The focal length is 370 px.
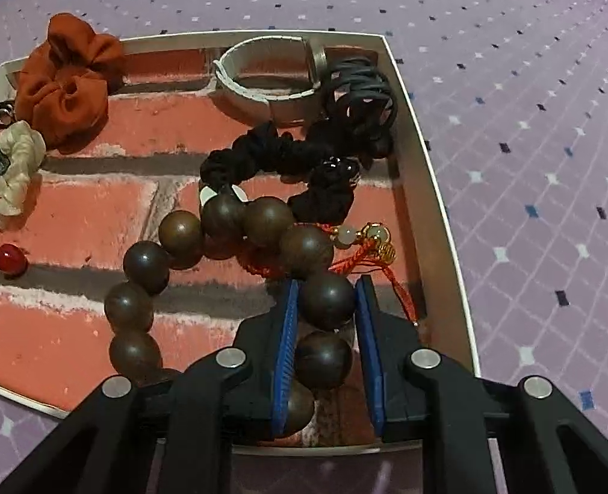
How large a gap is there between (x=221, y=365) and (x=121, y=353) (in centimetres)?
5.9

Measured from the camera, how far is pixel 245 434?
0.067m

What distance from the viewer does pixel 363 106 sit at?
0.521 feet

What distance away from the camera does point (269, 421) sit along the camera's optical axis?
66 mm

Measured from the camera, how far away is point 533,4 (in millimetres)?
382

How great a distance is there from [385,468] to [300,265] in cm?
7.8

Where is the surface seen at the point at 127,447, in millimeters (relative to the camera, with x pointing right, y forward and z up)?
(-32, 56, -38)

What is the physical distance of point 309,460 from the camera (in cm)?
11.0

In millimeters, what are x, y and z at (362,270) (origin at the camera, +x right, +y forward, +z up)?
(24, 153, -10)

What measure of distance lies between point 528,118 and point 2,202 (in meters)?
0.333

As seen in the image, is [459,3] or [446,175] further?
[459,3]

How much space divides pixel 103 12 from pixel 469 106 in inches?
16.86

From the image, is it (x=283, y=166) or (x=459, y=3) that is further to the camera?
(x=459, y=3)

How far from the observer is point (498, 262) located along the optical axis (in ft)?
0.503

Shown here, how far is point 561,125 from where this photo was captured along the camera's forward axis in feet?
0.692

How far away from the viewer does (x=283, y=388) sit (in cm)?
7.4

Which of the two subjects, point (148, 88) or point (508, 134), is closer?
point (508, 134)

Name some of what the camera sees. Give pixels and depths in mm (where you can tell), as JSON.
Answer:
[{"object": "brown wooden bead bracelet", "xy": [178, 235]}, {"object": "gold charm", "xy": [381, 240], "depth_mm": 156}, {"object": "white-rimmed tray", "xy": [434, 169]}]
